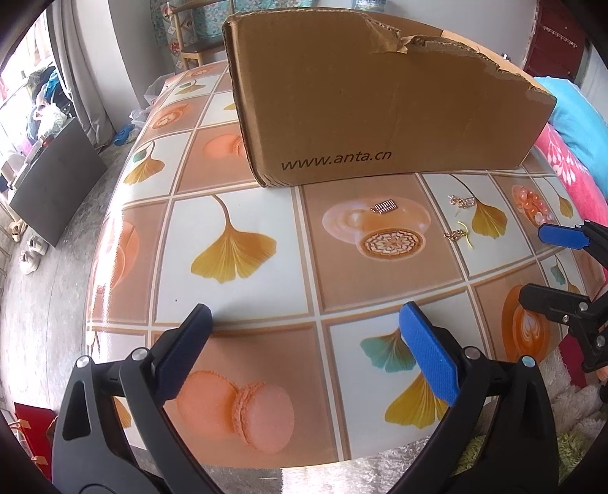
Relative to the camera, the spot at (181, 255) sits at a depth of 13.0 cm.
From the viewpoint of this photo, the spot at (378, 238) is 13.6 cm away.
From the lens, the spot at (292, 127) is about 11.5 cm away.
The range from the camera to the spot at (434, 68) is 8.6 cm.
Out of the spot at (459, 224) and the spot at (175, 277), closest to the camera is the spot at (175, 277).
The z-distance from the camera to the spot at (490, 137) is 13.6 cm.
The spot at (459, 224) and the spot at (378, 238) are 6.8 cm apart.
